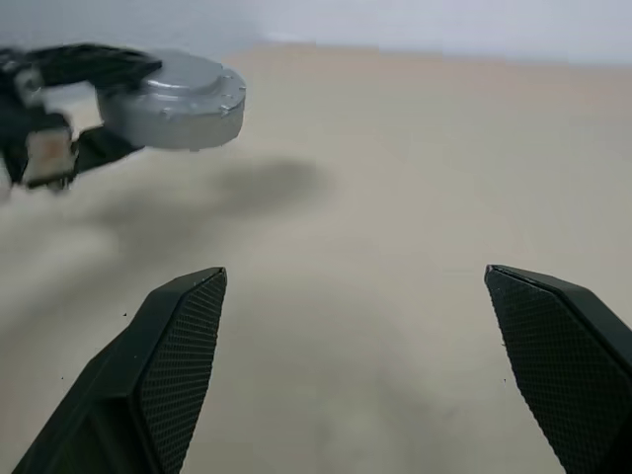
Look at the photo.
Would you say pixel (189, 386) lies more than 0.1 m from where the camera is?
No
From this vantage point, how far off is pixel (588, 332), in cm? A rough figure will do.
Roughly 7 cm
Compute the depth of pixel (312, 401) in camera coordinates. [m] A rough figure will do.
Roughly 0.17 m
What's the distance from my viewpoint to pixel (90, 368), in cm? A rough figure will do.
Roughly 6 cm
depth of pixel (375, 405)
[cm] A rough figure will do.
Roughly 17 cm
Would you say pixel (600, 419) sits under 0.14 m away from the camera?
Yes
